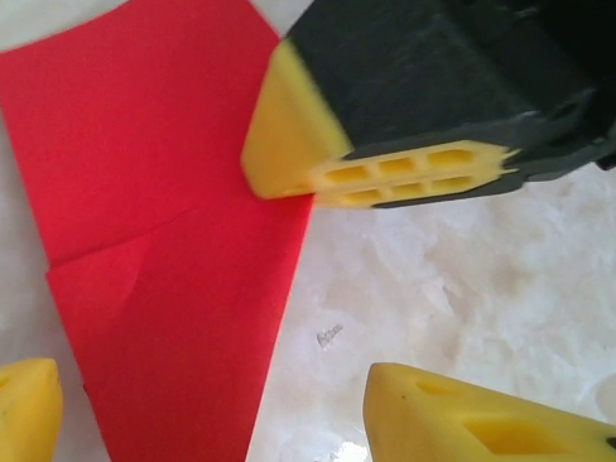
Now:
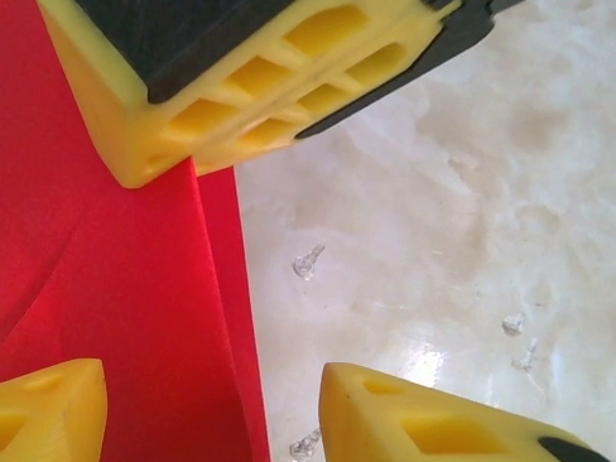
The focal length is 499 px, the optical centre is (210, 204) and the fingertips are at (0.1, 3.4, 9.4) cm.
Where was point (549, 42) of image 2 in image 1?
[531, 215]
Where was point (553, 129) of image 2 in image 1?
[521, 283]
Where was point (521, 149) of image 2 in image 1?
[496, 292]
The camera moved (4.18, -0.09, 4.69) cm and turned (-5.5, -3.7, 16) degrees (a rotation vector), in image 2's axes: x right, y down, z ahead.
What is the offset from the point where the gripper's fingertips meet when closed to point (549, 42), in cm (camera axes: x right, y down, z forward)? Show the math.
Match in image 1: (531, 215)
Lens distortion: small
Without the rotation = (531, 215) rotated by (5.5, 3.7, -16) degrees = (565, 68)
Parallax in y = 68 − 42 = 26 px
Pixels from centre = 68 − 204 = -136 px
Depth = (focal length × move down − pixels from centre × move ahead) / parallax = (499 × (-0.09) − (-136) × 4.69) / 26 = (-44.91 − (-637.84)) / 26 = 592.93 / 26 = 22.8 cm
Right of the camera ≈ 15.8 cm
Down from the camera ≈ -7.6 cm
From the fingertips = (right, down, depth) − fingertips = (15.8, -7.6, 22.8) − (0.1, 3.4, 9.4) = (15.7, -11.0, 13.4) cm
Would the fingertips close on that exact spot? no
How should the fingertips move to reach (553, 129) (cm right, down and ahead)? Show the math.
Match in image 1: (521, 283)
Lens distortion: small, but the point shifts too little to triangulate reliably
Depth ≈ 20.1 cm
Right of the camera ≈ 14.0 cm
Down from the camera ≈ -3.1 cm
From the fingertips = (right, down, depth) − fingertips = (14.0, -3.1, 20.1) − (0.1, 3.4, 9.4) = (13.9, -6.5, 10.7) cm
Would the fingertips close on that exact spot? no
